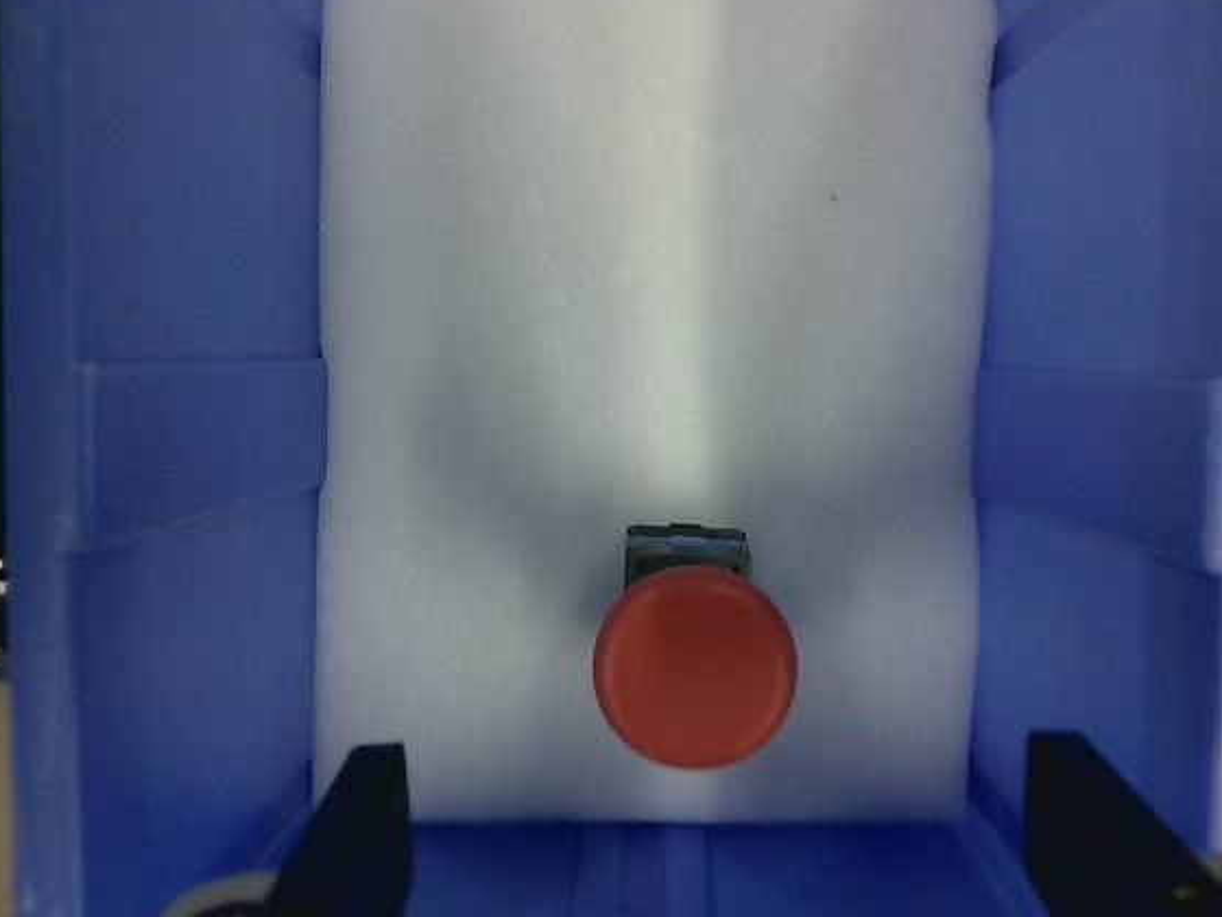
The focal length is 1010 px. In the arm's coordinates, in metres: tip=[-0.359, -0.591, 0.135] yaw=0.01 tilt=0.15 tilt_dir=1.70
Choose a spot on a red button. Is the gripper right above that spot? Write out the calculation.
Red button: pixel (697, 671)
Going straight down, the gripper lands at: (702, 712)
Error right in the picture ≈ 0.000 m
Error up in the picture ≈ 0.007 m
Picture right, in the arm's axes = (cos(yaw), sin(yaw)) = (cos(0.01), sin(0.01)) = (1.000, 0.010)
Picture up, in the arm's axes = (-sin(yaw), cos(yaw)) = (-0.010, 1.000)
Move = error right × picture right + error up × picture up = 0.000 × (1.000, 0.010) + 0.007 × (-0.010, 1.000) = (0.000, 0.007) m
Goal = tip + move = (-0.359, -0.591) + (0.000, 0.007) = (-0.359, -0.584) m
Distance to move = √(0.000² + 0.007²) = 0.007 m
Lined up (within 0.02 m)? 0.007 < 0.02, so yes
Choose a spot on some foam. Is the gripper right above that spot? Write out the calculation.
Foam: pixel (655, 197)
Going straight down, the gripper lands at: (702, 712)
Error right in the picture ≈ -0.006 m
Error up in the picture ≈ 0.112 m
Picture right, in the arm's axes = (cos(yaw), sin(yaw)) = (cos(0.01), sin(0.01)) = (1.000, 0.010)
Picture up, in the arm's axes = (-sin(yaw), cos(yaw)) = (-0.010, 1.000)
Move = error right × picture right + error up × picture up = -0.006 × (1.000, 0.010) + 0.112 × (-0.010, 1.000) = (-0.007, 0.112) m
Goal = tip + move = (-0.359, -0.591) + (-0.007, 0.112) = (-0.366, -0.479) m
Distance to move = √((-0.007)² + 0.112²) = 0.112 m
Lined up (within 0.02 m)? 0.112 ≥ 0.02, so no
